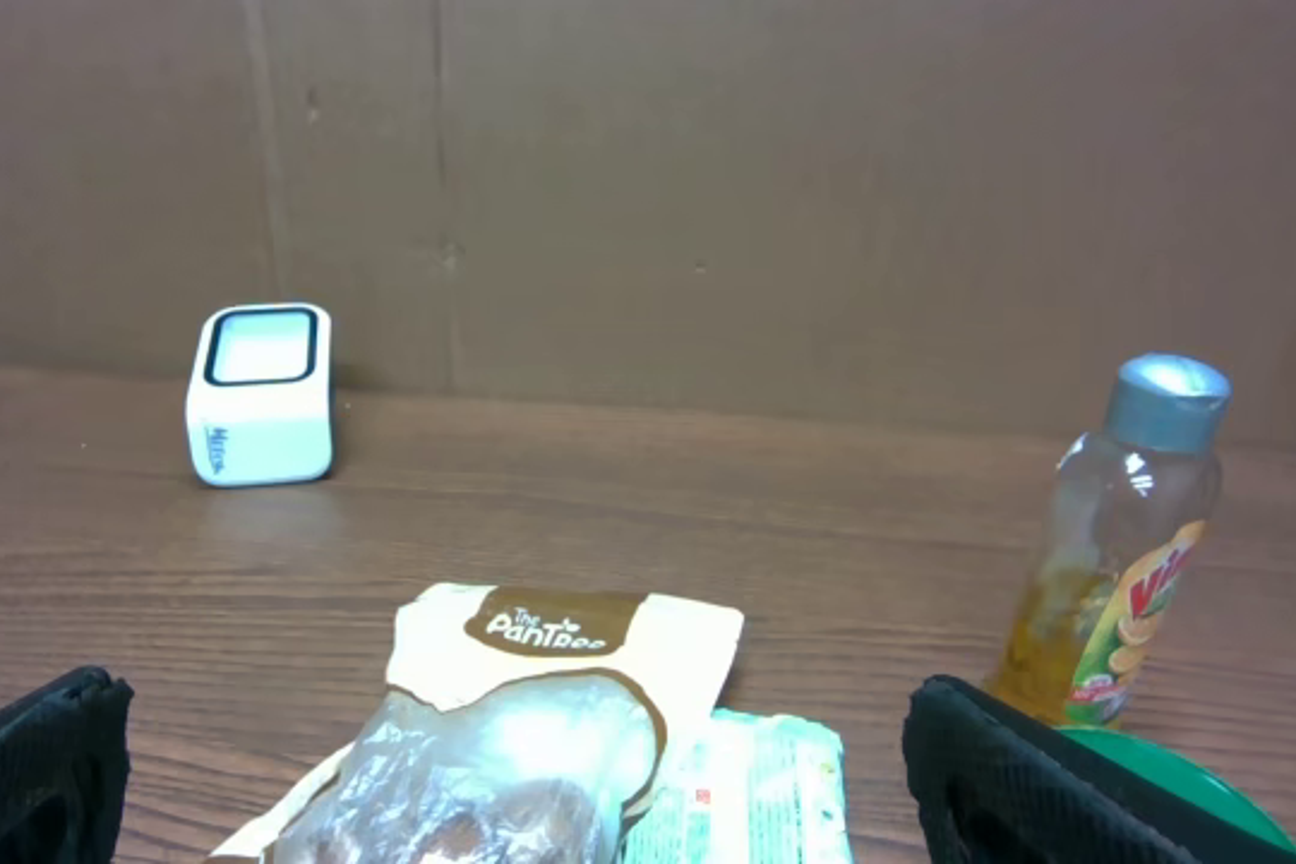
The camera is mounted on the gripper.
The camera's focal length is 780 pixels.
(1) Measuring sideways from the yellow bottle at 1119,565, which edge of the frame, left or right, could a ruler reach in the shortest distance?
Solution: right
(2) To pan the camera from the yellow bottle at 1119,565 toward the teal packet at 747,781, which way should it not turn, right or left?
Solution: right
